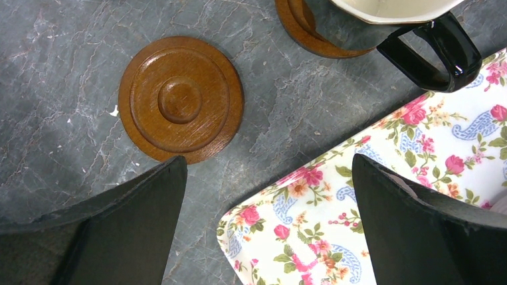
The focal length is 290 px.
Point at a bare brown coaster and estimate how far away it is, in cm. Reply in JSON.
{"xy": [179, 90], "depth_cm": 24.8}
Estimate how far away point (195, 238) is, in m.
0.26
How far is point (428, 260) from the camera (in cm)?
7.7
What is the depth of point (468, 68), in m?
0.13
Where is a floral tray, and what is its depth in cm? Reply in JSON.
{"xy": [461, 140], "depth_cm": 23.2}
